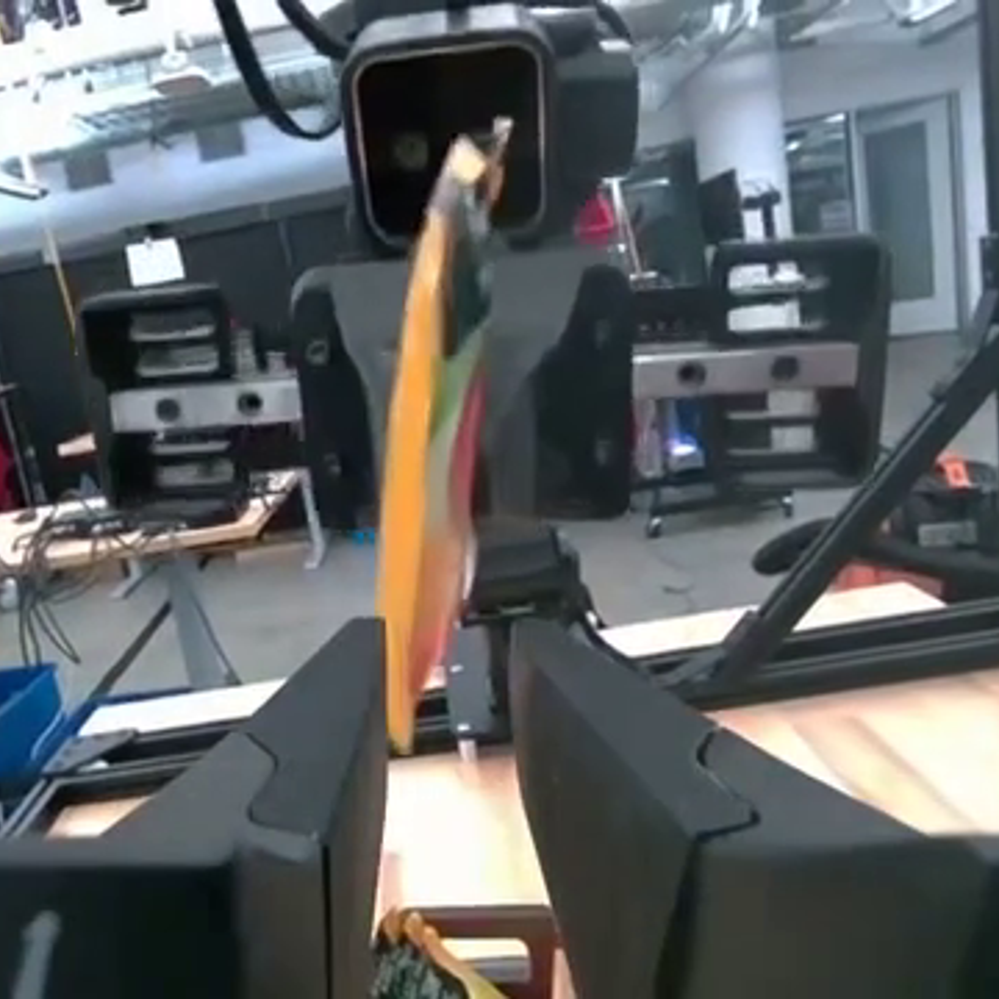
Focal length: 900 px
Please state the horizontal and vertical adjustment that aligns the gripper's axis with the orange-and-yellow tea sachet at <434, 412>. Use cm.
Left by 0 cm, then up by 3 cm.
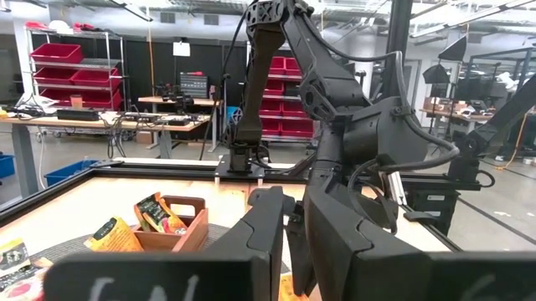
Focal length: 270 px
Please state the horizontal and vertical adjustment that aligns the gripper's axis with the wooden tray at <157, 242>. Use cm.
Left by 15 cm, then down by 17 cm.
